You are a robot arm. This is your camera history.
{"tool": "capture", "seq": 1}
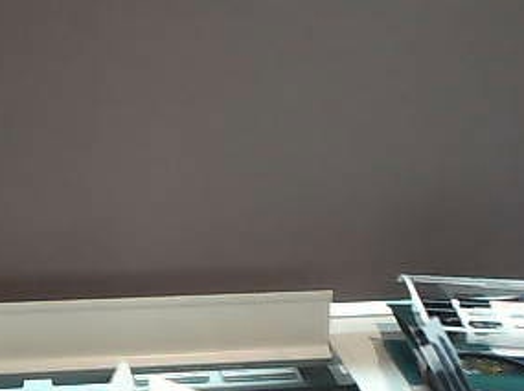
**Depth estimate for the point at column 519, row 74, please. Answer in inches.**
Roughly 31.6 inches

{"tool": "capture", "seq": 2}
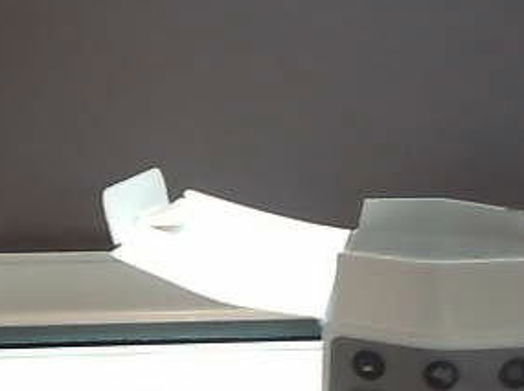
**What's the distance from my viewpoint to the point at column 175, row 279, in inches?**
Roughly 12.0 inches

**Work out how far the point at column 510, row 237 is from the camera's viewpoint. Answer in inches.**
Roughly 14.6 inches

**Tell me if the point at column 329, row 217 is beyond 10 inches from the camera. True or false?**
True

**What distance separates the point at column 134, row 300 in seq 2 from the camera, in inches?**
Roughly 29.6 inches

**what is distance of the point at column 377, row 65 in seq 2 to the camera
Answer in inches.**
Roughly 30.9 inches

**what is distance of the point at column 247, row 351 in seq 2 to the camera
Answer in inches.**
Roughly 26.5 inches

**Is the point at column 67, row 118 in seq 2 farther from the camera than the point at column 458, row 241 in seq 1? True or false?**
False

